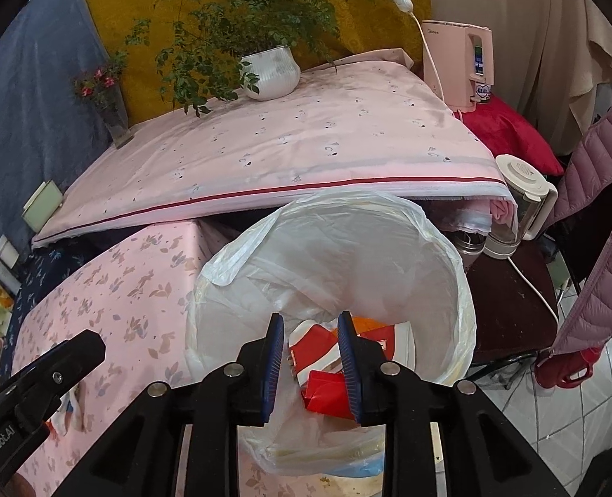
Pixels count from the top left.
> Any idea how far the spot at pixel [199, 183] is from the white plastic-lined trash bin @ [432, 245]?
Measured in 3D, the distance from the spot at pixel [199, 183] to the white plastic-lined trash bin @ [432, 245] is 308 millimetres.
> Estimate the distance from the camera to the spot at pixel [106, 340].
In camera coordinates, the spot at pixel [106, 340] has a depth of 239 millimetres.
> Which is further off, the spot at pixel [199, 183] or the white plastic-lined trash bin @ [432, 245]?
As for the spot at pixel [199, 183] and the white plastic-lined trash bin @ [432, 245], the farther away is the spot at pixel [199, 183].
